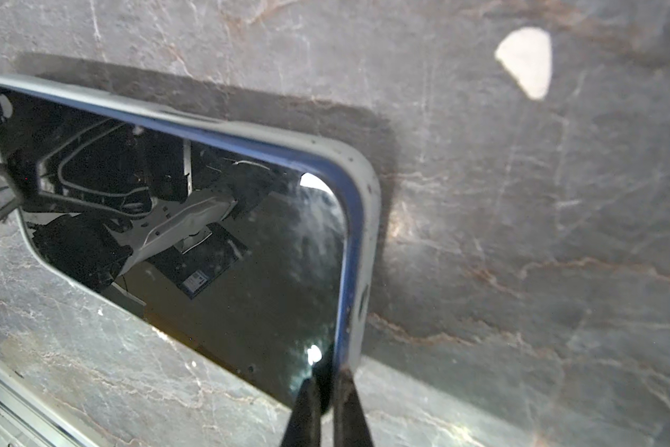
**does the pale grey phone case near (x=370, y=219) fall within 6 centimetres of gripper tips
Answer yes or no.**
Yes.

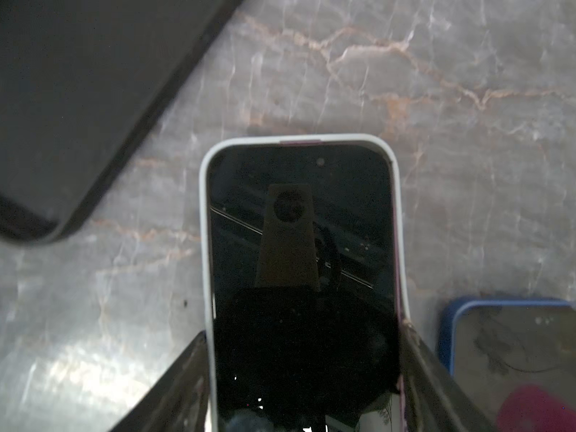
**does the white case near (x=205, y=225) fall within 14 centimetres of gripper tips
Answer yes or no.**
Yes.

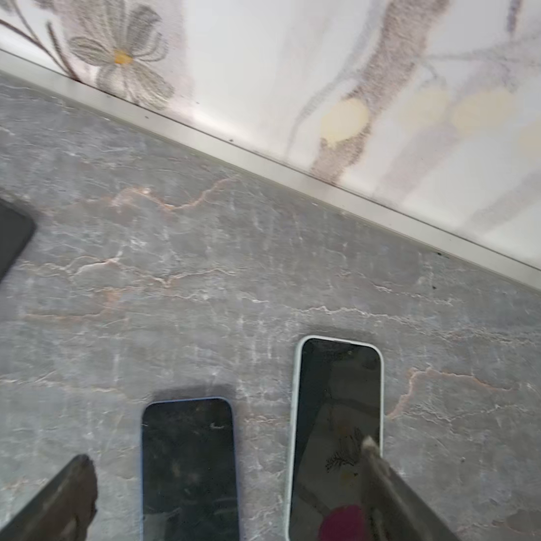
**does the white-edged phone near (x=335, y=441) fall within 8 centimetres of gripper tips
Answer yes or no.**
No.

